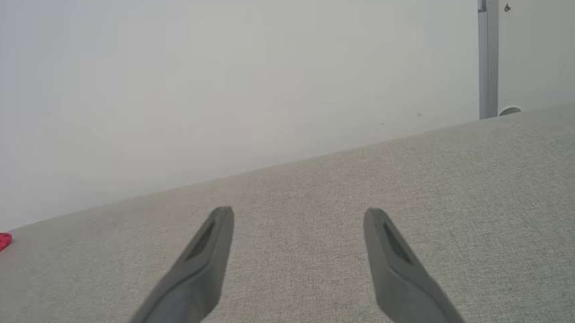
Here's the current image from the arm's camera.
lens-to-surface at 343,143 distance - 606 mm
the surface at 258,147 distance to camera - 618 mm
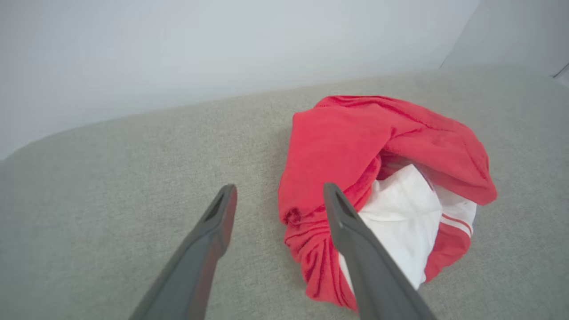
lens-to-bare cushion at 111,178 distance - 262 mm
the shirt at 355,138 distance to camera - 184 mm
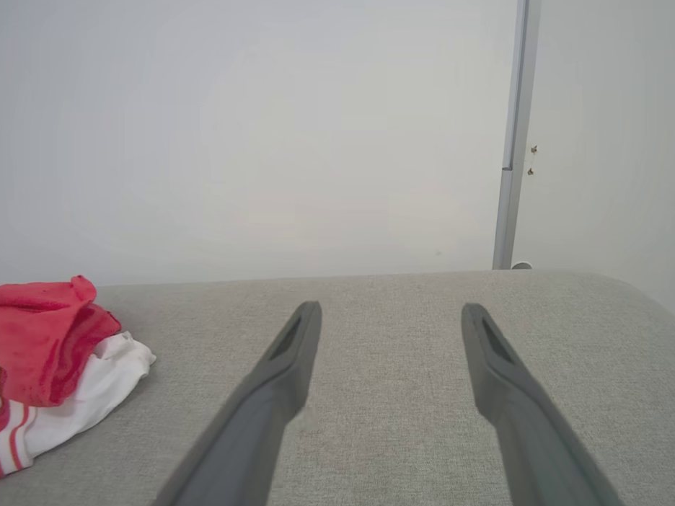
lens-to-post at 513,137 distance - 546 mm
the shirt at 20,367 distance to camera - 267 mm
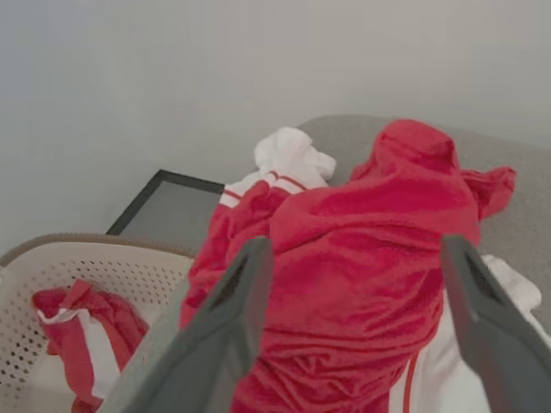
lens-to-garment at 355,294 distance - 227 mm
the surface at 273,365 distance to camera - 242 mm
